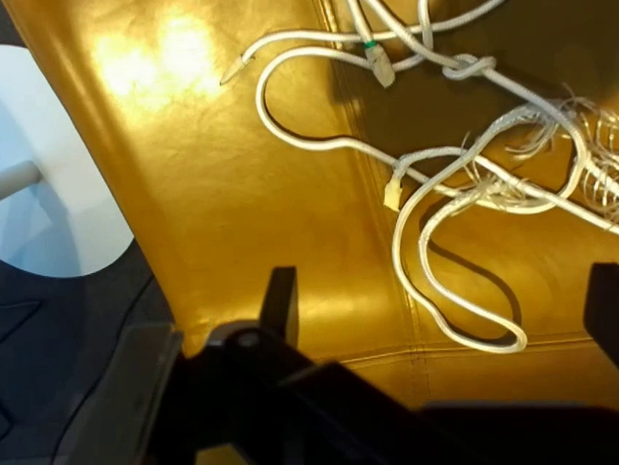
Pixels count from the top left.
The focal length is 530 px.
- Which is closest to the camera between the spot at pixel (x=61, y=314) and the tan leather worktop at pixel (x=227, y=163)?
- The tan leather worktop at pixel (x=227, y=163) is closer.
- Could you tell me how far apart the spot at pixel (x=19, y=247) and the tan leather worktop at pixel (x=227, y=163) really are in inches?
- About 49.6 inches.
- I want to know how far the spot at pixel (x=330, y=249) is from the camera. Measure in inches.
- It's about 17.2 inches away.
- If I drew a straight line from the spot at pixel (x=330, y=249) to the spot at pixel (x=601, y=204), how long would it be in inches?
- 8.1 inches
- I'd like to know the distance between the spot at pixel (x=99, y=60) and the spot at pixel (x=57, y=199). Measure in inches.
- approx 42.0 inches
- farther from camera: the spot at pixel (x=57, y=199) than the spot at pixel (x=142, y=57)? (yes/no)
- yes
- Compute the depth of the spot at pixel (x=601, y=204) in camera coordinates. Measure in inches.
- I'd estimate 14.3 inches.
